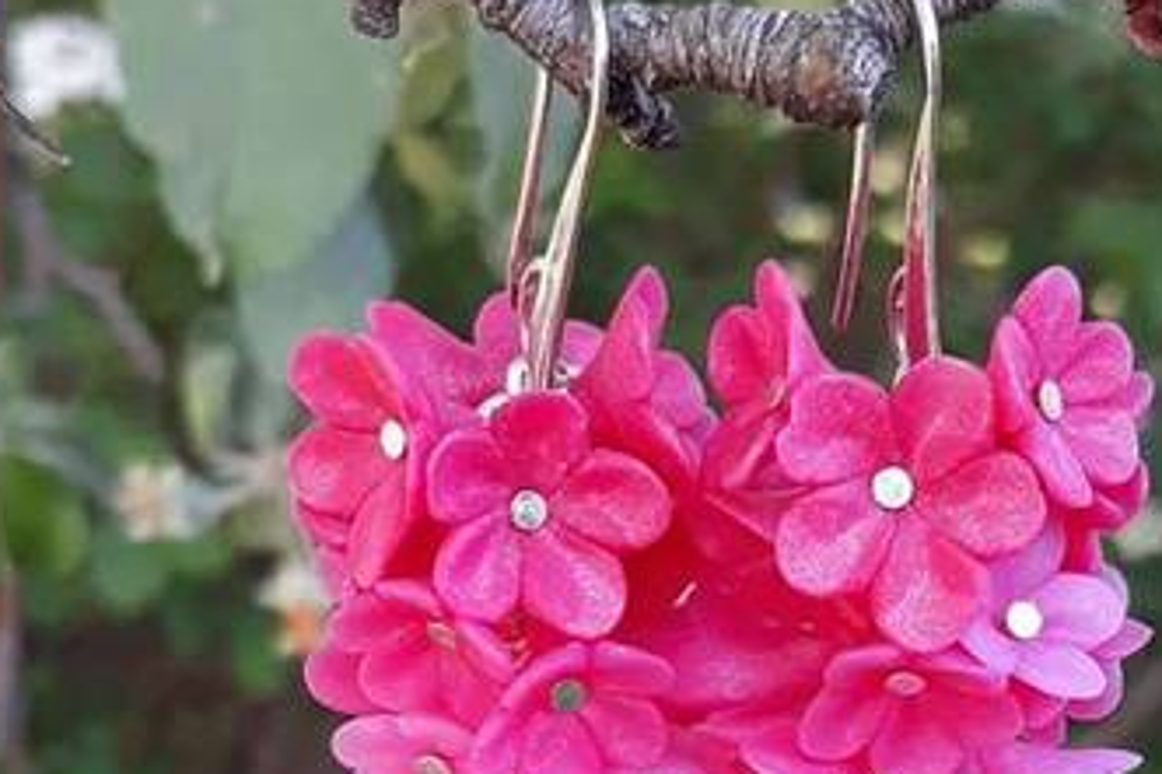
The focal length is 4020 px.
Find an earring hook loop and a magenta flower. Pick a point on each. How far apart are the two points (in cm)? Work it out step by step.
Earring hook loop: at (568, 218), depth ≈ 21.6 cm
Magenta flower: at (901, 495), depth ≈ 21.5 cm
Difference across the image ≈ 2.3 cm
Depth difference = 21.6 - 21.5 = 0.1 cm
Distance = √(difference across the image² + depth difference²) = √(2.3² + 0.1²) = 2.3 cm
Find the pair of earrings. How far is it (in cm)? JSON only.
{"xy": [708, 663], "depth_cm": 22.3}
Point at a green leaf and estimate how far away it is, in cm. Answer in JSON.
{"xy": [253, 43], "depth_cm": 31.0}
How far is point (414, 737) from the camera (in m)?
0.218
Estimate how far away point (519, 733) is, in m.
0.215
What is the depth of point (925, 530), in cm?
21.4
